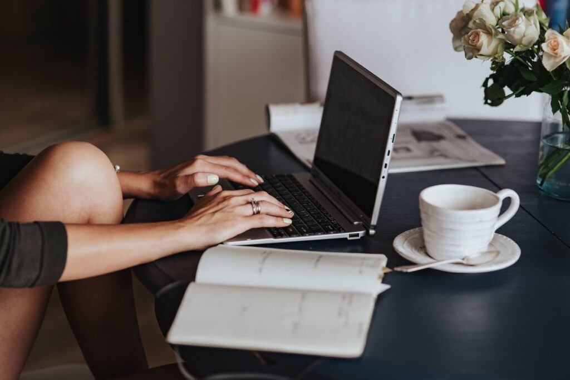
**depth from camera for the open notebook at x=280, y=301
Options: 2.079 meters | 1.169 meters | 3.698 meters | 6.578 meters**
1.169 meters

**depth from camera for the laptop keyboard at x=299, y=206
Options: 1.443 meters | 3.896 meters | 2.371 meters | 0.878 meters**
1.443 meters

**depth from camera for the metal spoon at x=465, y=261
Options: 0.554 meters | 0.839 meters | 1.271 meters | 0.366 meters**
1.271 meters

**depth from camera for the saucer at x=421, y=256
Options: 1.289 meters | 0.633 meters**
1.289 meters

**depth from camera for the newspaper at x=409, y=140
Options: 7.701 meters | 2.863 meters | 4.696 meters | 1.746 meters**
1.746 meters

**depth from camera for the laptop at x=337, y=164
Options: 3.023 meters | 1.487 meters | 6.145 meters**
1.487 meters

